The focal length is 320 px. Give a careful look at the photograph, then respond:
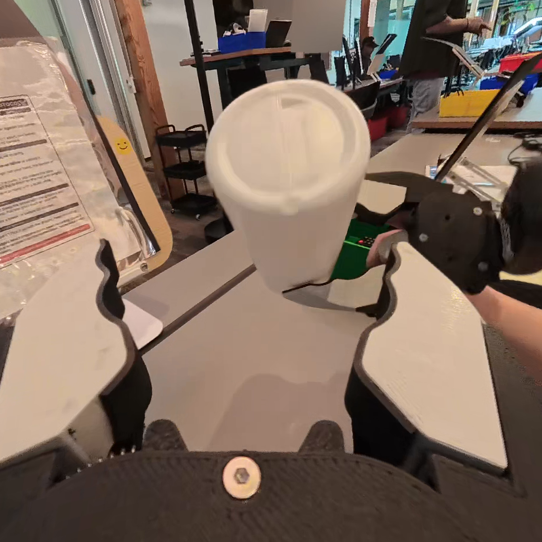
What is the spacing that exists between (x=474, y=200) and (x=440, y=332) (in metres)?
0.198

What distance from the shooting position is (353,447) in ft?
1.214

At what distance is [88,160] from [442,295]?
1.510 ft

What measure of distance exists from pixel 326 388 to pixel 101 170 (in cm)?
42.5

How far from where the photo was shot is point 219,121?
0.141 meters

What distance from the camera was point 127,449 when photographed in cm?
37.0

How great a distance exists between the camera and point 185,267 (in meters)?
0.709

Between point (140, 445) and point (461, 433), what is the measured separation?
0.404 metres

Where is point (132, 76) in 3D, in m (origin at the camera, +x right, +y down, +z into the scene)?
(-1.206, -1.690, 2.594)

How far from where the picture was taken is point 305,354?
481 millimetres

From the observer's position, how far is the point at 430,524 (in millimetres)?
48

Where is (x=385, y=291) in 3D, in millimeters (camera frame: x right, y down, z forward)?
(34, 6, 101)

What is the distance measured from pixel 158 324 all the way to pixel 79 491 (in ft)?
1.741

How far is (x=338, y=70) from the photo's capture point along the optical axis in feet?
15.899

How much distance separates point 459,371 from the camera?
7.5 cm

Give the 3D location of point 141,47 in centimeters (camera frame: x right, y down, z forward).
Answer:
(-108.8, -187.5, 250.6)

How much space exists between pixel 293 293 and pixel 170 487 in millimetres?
201

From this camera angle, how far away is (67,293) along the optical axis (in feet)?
0.290
